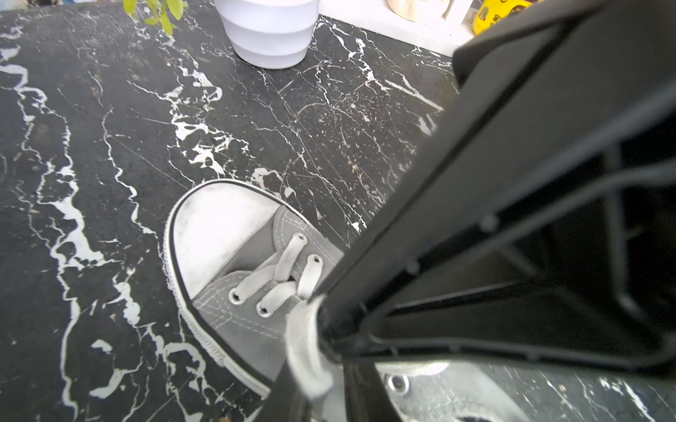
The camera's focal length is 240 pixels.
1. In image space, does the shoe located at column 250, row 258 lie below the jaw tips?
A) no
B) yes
A) no
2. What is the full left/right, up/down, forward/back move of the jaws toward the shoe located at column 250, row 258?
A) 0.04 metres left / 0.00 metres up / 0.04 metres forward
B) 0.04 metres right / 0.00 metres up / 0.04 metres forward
A) 0.04 metres left / 0.00 metres up / 0.04 metres forward
